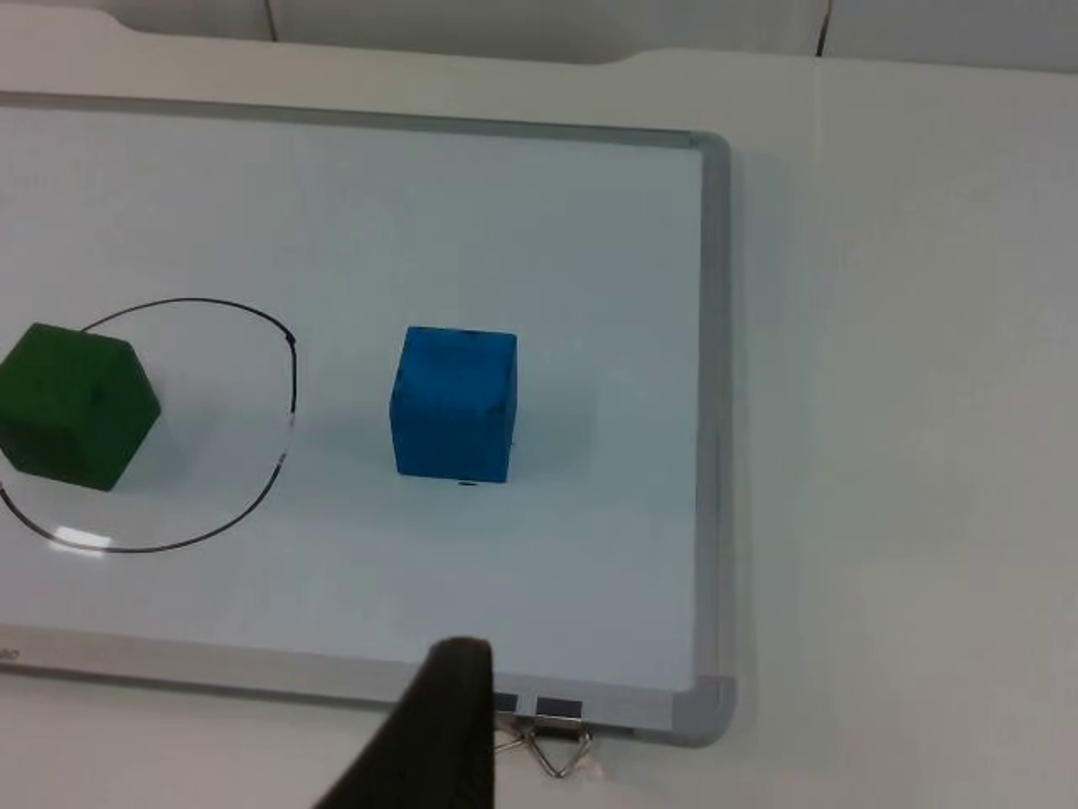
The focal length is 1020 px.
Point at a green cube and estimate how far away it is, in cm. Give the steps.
Location: (80, 408)
Edge pixels: (59, 479), (91, 334)
Span in the image = sqrt((91 - 59)^2 + (479 - 334)^2) = 148 px
Actual span: about 6.6 cm
Distance = focal length * actual span / span in the image = 1020 * 6.6 / 148 = 45.5 cm
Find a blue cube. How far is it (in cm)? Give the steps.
Location: (455, 388)
Edge pixels: (446, 477), (460, 331)
Span in the image = sqrt((460 - 446)^2 + (477 - 331)^2) = 147 px
Actual span: about 6.6 cm
Distance = focal length * actual span / span in the image = 1020 * 6.6 / 147 = 45.8 cm
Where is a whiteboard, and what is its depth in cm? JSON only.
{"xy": [290, 565], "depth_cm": 43.9}
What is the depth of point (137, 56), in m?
0.711
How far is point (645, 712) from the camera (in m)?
0.396
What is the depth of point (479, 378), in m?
0.436
